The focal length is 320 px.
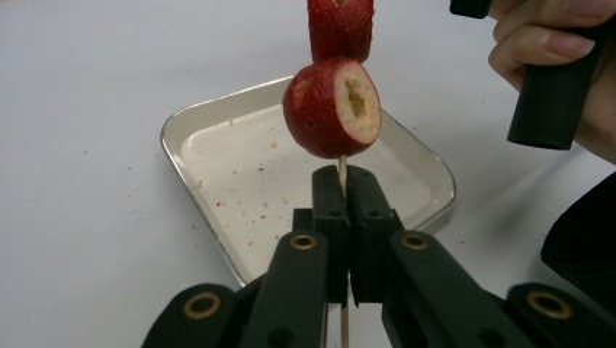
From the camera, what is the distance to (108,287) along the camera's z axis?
0.15 m

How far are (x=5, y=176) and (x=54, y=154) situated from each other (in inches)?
1.03

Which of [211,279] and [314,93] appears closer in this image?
[314,93]

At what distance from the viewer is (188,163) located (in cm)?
20.3

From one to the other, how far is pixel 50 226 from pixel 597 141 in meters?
0.28

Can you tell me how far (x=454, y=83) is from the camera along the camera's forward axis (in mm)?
312

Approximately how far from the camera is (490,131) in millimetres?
270

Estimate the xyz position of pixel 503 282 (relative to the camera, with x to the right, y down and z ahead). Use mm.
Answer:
(112, 62, 180)

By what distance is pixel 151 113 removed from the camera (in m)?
0.23

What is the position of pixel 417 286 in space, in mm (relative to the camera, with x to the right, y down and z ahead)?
(20, 20, 57)

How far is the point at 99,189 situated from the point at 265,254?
4.22 inches

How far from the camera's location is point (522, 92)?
0.14m

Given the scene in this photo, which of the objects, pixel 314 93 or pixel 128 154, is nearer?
pixel 314 93

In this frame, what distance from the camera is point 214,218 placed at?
0.579 feet

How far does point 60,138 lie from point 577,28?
28.4 cm

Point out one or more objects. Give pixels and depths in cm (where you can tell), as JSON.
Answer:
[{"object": "metal tray", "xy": [209, 121], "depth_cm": 22.3}, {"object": "thin wooden skewer", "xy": [343, 168]}]

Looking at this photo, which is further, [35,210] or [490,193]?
[490,193]

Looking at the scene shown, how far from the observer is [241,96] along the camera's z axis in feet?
0.75
